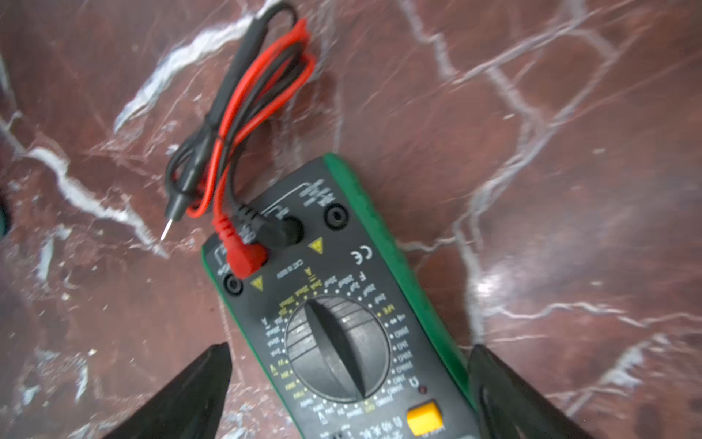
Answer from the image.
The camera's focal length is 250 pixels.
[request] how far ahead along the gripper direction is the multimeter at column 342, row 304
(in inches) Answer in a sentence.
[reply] The approach depth from the fingertips to the multimeter at column 342, row 304 is about 0.4 inches.
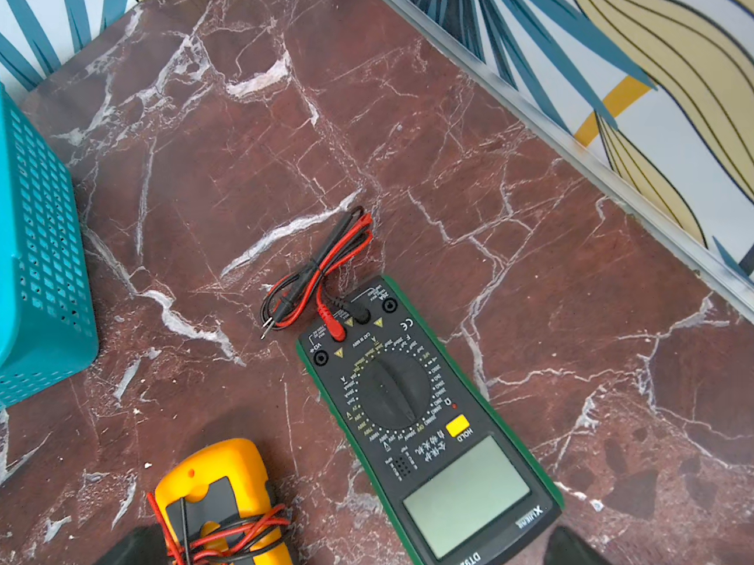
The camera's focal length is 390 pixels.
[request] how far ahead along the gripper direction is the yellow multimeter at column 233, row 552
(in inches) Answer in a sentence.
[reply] The approach depth from the fingertips to the yellow multimeter at column 233, row 552 is about 3.2 inches.
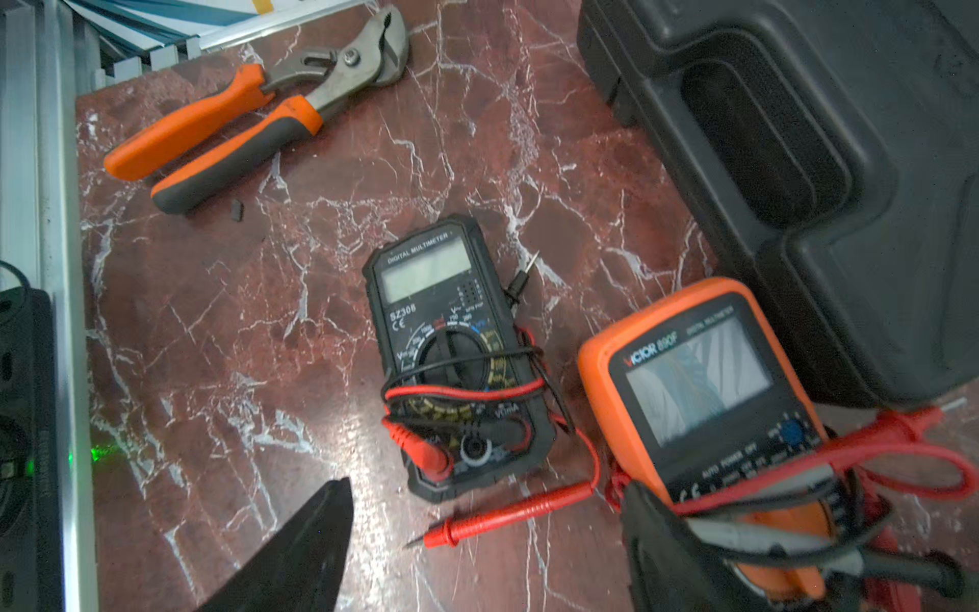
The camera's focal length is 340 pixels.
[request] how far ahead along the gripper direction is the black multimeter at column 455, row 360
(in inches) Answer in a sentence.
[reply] The approach depth from the fingertips to the black multimeter at column 455, row 360 is about 2.4 inches.
